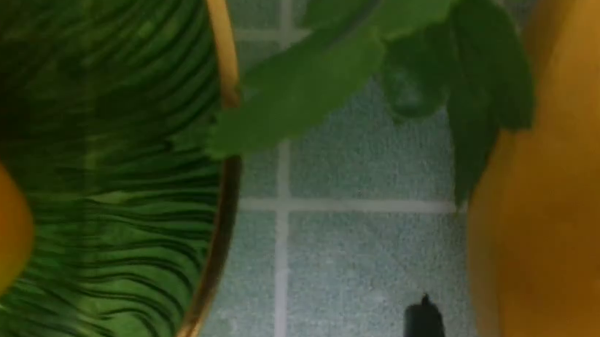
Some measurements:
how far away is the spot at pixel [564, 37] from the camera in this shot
123 millimetres
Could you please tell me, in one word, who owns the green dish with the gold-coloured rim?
Unknown
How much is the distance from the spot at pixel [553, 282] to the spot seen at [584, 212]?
15 millimetres
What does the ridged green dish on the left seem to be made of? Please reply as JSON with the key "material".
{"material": "glass or glazed ceramic"}
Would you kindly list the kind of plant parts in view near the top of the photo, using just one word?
Leaves
